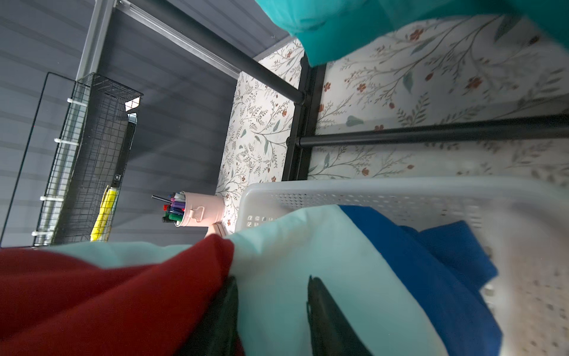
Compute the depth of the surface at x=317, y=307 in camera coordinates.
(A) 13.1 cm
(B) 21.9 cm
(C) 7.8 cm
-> (C) 7.8 cm
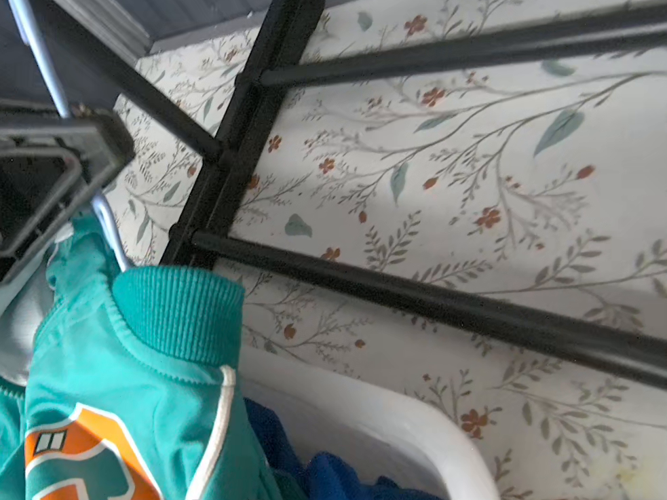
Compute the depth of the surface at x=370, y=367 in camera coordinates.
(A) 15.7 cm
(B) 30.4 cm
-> (B) 30.4 cm
